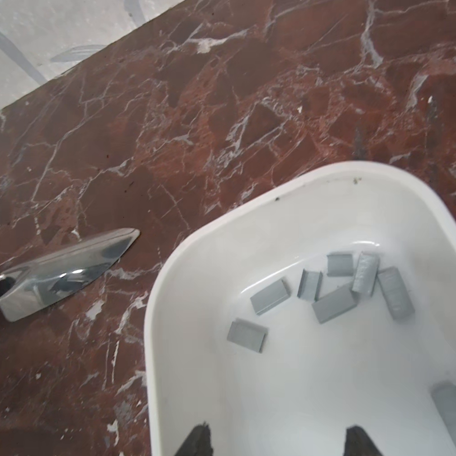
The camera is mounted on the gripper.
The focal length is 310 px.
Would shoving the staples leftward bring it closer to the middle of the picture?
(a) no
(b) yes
b
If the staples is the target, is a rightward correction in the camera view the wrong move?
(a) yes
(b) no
b
